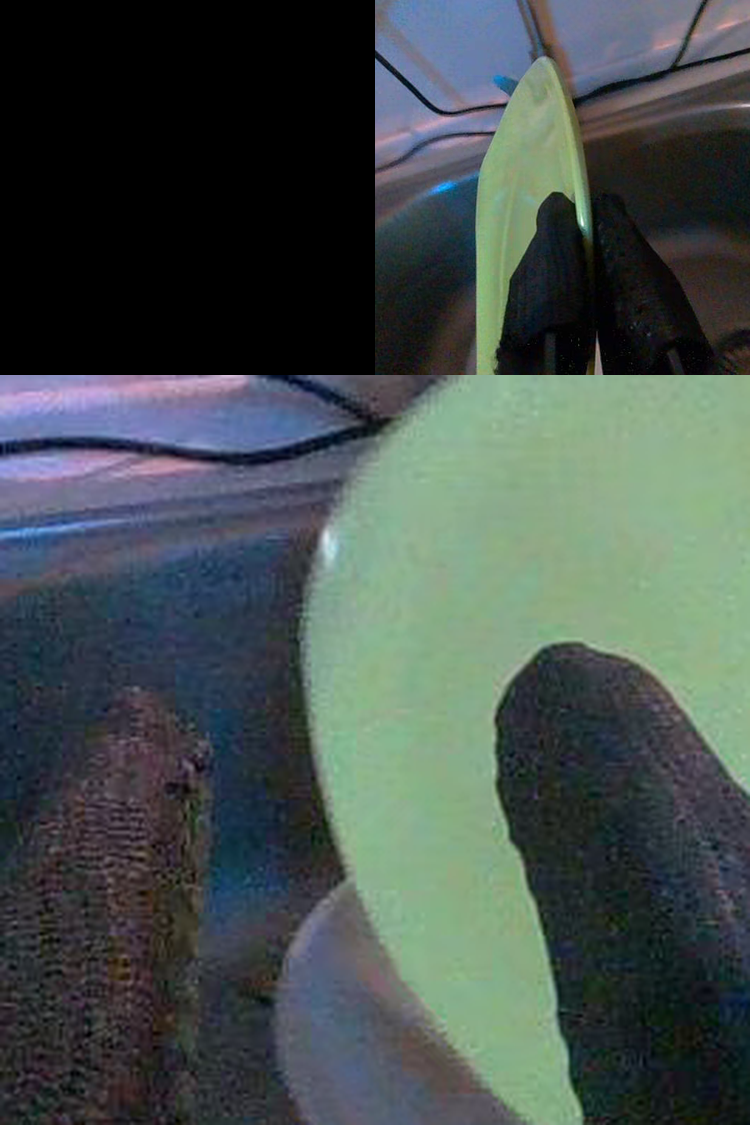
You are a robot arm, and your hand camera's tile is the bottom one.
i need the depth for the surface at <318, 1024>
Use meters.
Around 0.377m
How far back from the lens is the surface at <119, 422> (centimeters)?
Around 47.2cm
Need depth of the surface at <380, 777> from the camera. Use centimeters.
Around 27.6cm
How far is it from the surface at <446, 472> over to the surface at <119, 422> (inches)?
Around 8.9in
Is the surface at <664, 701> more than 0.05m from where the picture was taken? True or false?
True
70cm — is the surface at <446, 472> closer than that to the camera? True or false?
True
